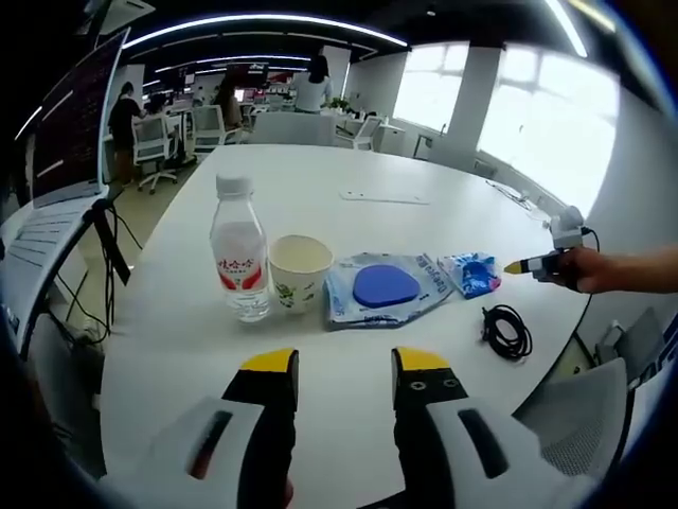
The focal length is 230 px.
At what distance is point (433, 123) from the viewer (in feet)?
10.23

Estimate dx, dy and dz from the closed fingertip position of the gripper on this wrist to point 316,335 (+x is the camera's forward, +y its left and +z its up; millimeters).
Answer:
(131, 33, -50)

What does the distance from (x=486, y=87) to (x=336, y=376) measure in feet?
11.16

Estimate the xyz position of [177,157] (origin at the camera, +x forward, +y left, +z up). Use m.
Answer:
(2.228, 2.319, 1.305)

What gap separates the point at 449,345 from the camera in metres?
0.27

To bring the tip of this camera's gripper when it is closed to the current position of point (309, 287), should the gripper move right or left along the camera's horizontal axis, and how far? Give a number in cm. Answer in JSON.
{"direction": "left", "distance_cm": 3.7}

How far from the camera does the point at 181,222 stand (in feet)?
1.22

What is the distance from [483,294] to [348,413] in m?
0.33

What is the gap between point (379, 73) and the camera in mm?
4188

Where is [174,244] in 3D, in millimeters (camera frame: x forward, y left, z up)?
(320, 312, 14)

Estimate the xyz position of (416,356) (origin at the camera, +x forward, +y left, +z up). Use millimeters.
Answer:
(97, -35, -51)

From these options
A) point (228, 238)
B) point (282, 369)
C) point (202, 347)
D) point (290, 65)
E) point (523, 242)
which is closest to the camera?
point (282, 369)

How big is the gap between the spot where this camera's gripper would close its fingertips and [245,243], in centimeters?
11.9

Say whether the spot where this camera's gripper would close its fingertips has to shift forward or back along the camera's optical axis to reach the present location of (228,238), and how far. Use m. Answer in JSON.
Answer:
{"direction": "forward", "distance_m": 0.049}

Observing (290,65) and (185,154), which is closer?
(185,154)

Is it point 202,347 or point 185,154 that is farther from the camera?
point 185,154

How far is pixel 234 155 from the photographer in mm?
753

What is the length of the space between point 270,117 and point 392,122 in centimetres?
382.2

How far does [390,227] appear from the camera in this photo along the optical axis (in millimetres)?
493

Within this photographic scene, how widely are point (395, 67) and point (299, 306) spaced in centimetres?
551.6

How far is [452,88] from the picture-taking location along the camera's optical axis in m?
2.54

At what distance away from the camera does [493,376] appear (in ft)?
0.75

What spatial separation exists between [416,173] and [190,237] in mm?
925

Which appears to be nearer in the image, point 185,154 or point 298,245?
point 298,245

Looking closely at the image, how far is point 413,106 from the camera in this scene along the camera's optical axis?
3460 mm

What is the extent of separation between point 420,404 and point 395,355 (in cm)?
3.7

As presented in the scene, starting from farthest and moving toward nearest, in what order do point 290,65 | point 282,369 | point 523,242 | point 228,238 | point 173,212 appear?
1. point 290,65
2. point 523,242
3. point 173,212
4. point 228,238
5. point 282,369
